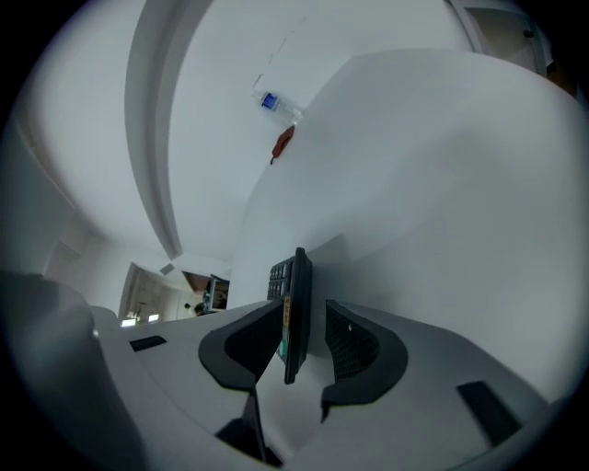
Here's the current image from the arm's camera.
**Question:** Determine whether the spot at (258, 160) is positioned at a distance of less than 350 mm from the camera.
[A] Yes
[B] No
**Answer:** [B]

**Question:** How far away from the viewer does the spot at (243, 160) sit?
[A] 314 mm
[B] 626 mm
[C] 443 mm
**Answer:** [B]

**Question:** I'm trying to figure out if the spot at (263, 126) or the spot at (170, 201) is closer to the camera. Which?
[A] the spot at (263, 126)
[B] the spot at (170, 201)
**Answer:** [A]

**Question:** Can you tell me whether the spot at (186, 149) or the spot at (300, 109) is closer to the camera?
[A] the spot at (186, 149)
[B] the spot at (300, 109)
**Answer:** [B]

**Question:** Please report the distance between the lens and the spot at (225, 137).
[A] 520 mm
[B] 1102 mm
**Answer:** [A]

